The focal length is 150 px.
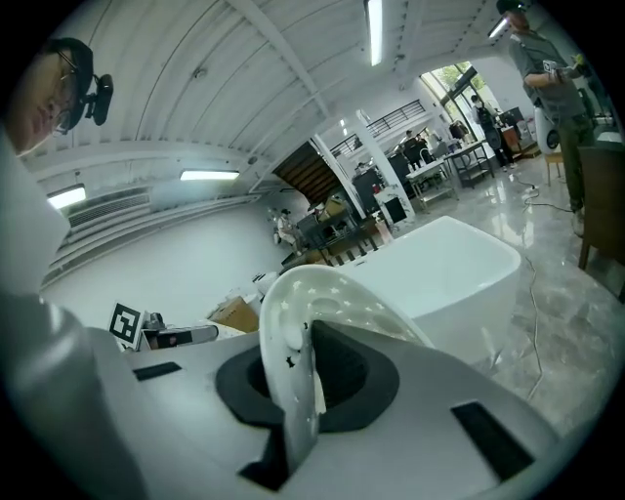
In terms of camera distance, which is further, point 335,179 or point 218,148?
point 335,179

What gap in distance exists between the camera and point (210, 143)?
174.5 centimetres

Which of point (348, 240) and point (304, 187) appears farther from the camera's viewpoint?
point (304, 187)

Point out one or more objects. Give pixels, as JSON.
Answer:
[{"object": "bathtub", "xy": [459, 263]}, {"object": "mat", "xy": [292, 321]}]

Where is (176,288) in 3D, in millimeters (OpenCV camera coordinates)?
(-2357, 731, 2016)

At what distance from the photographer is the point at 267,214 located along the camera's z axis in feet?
16.608

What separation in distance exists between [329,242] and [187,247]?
9.970ft

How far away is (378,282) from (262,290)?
3.207 meters

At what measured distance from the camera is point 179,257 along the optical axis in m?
2.264

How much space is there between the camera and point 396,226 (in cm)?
255.9

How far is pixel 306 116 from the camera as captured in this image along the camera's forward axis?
97.10 inches

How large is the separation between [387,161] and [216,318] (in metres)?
4.038

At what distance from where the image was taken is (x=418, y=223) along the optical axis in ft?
7.580

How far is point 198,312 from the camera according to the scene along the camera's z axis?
2.171 m

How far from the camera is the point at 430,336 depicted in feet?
1.384

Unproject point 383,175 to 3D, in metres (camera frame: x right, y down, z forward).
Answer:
(1.493, -1.468, 2.656)

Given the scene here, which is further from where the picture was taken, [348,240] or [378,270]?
[348,240]

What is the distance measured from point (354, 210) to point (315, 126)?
212.2 cm
